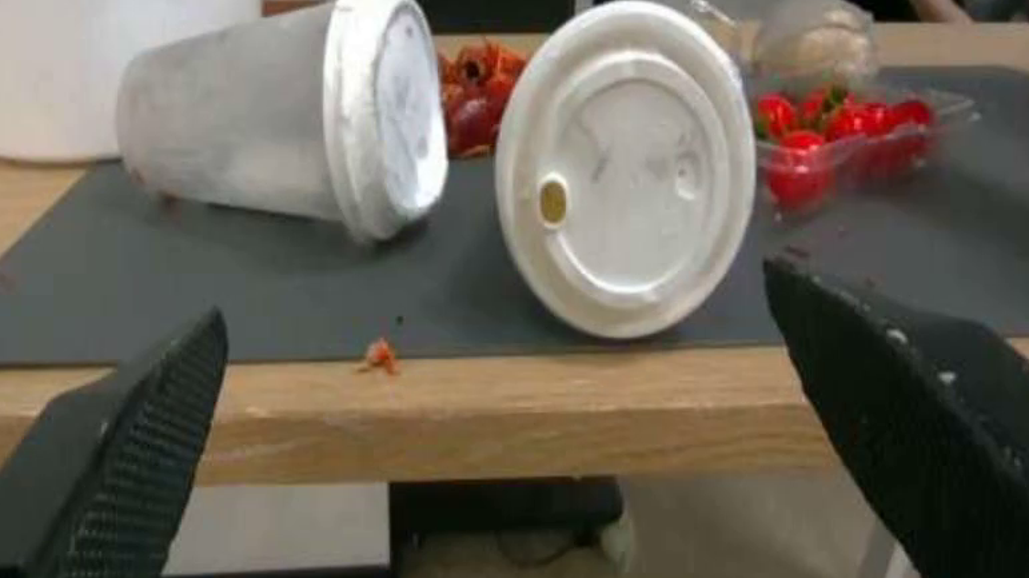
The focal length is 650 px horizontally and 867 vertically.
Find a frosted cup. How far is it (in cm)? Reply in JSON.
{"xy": [302, 112], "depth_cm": 26.3}
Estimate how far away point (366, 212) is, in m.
0.275
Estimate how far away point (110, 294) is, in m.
0.272
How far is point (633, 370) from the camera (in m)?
0.234
